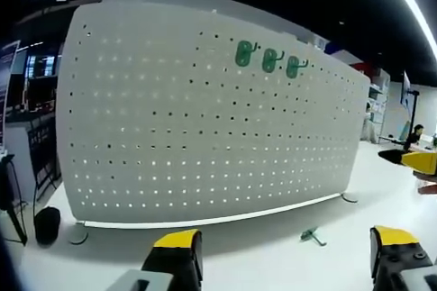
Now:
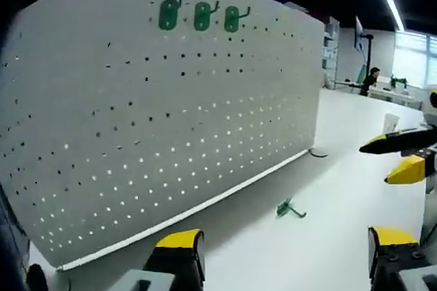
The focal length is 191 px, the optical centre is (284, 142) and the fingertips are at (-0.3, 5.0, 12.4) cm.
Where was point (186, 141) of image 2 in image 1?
[226, 159]
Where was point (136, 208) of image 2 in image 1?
[166, 201]
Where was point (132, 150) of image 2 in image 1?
[177, 152]
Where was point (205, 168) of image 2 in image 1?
[237, 187]
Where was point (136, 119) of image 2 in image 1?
[188, 128]
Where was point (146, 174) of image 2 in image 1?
[185, 175]
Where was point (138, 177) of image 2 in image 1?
[177, 175]
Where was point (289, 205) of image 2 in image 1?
[313, 234]
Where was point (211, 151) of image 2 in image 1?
[245, 173]
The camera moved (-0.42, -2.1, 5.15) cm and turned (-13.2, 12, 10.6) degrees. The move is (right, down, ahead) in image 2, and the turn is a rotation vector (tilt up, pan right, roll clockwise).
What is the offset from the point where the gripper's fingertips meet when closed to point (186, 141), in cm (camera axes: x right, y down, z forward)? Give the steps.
Same point in image 1: (226, 159)
Lens distortion: too large to triangulate
Depth: about 25.4 cm
Right of the camera: about -14.4 cm
Down from the camera: about -0.1 cm
From the fingertips = (right, down, depth) - fingertips = (-14.4, -0.1, 25.4) - (-0.3, 5.0, 12.4) = (-14.1, -5.1, 13.0) cm
Would the fingertips close on that exact spot? no
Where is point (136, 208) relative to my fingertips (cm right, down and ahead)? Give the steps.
Same point in image 1: (166, 201)
Lens distortion: too large to triangulate
Depth: about 20.5 cm
Right of the camera: about -21.7 cm
Down from the camera: about 9.7 cm
From the fingertips = (right, down, depth) - fingertips = (-21.7, 9.7, 20.5) - (-0.3, 5.0, 12.4) = (-21.4, 4.7, 8.1) cm
Would the fingertips close on that exact spot? no
